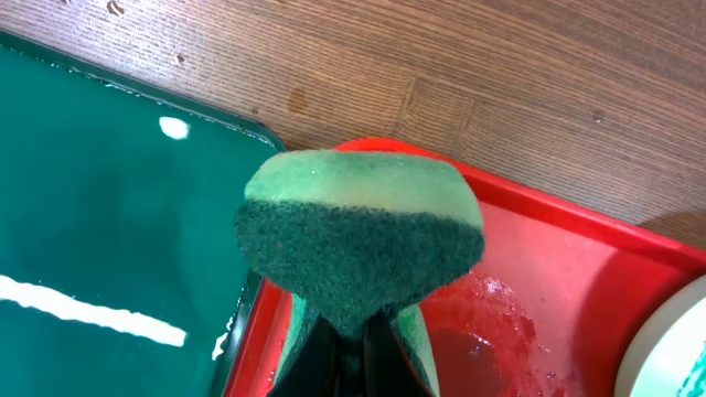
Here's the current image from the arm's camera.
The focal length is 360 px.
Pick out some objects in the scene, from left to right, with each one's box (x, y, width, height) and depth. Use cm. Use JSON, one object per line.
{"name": "green tray", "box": [0, 31, 285, 366], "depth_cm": 18.9}
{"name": "red tray", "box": [226, 139, 480, 258], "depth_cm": 22.5}
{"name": "white bowl", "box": [614, 276, 92, 121], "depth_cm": 23.2}

